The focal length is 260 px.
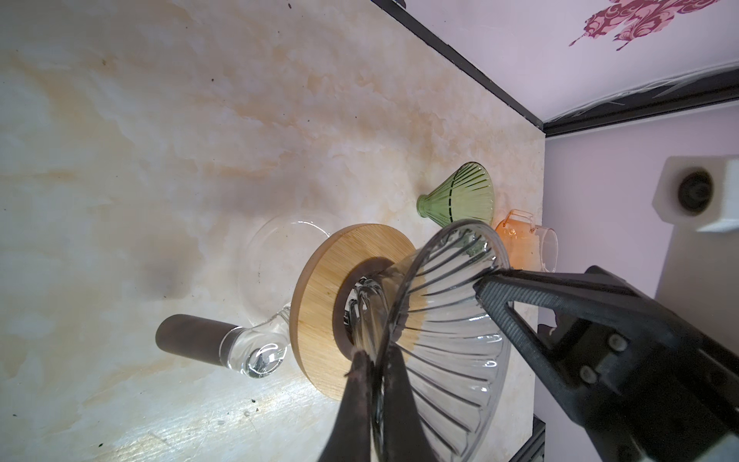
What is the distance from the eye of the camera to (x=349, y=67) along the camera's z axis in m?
0.289

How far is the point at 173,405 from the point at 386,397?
22.0 centimetres

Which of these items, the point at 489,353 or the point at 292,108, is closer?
the point at 489,353

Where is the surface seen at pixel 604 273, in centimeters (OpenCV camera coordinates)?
(14.5, 3.2, 16.1)

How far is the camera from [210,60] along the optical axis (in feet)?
0.681

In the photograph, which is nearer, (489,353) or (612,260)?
(489,353)

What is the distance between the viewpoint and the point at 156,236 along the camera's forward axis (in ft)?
0.618

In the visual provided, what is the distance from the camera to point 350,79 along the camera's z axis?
11.43 inches

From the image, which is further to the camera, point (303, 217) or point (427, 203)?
point (427, 203)

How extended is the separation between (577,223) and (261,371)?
2.529 ft

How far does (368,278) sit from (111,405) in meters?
0.196

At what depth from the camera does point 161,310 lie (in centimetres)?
19.1

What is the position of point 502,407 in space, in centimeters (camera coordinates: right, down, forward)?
(26.6, 36.3, 53.1)

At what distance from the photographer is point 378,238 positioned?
16.3 centimetres

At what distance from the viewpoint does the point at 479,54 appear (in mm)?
459

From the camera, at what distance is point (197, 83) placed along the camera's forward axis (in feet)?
0.664

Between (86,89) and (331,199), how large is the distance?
189mm

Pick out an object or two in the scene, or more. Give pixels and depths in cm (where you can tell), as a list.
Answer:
- glass carafe [272, 256]
- orange glass cup [524, 243]
- wooden collar [327, 287]: 13.9 cm
- green glass dripper [460, 196]
